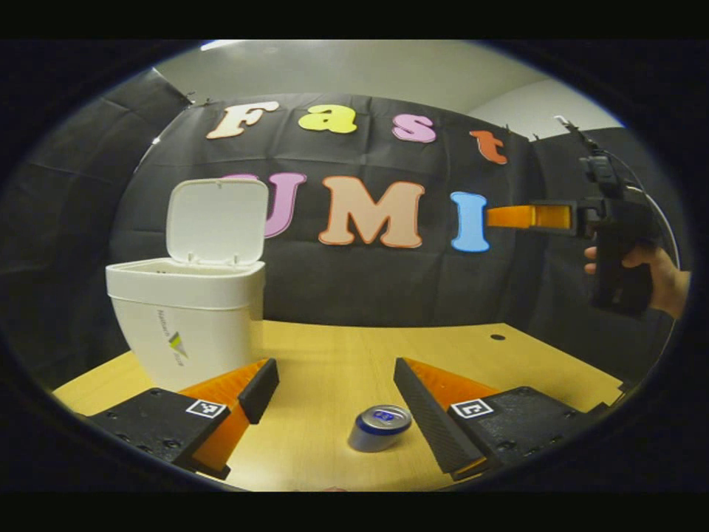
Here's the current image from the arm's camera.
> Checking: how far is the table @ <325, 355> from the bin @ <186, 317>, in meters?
0.41
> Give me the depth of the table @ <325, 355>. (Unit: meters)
0.55
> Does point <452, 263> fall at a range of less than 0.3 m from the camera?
No.
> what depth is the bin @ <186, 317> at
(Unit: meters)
0.21
